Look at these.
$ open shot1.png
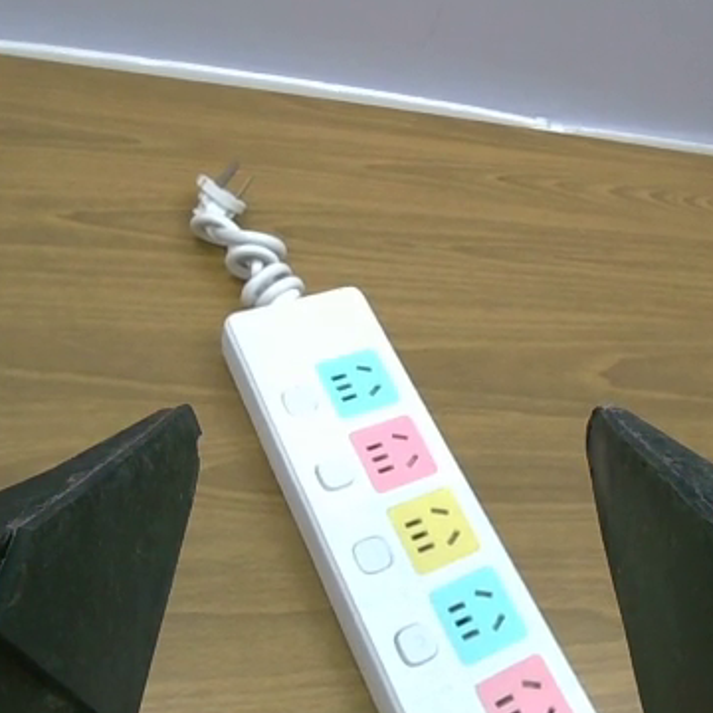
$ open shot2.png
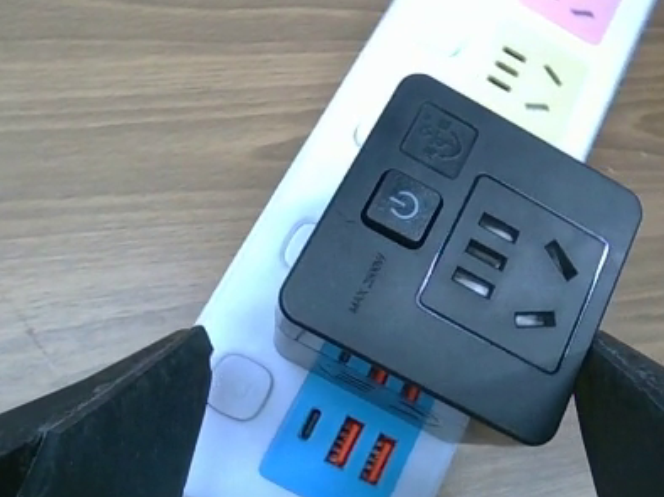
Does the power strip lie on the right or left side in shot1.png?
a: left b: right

b

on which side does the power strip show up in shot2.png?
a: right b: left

a

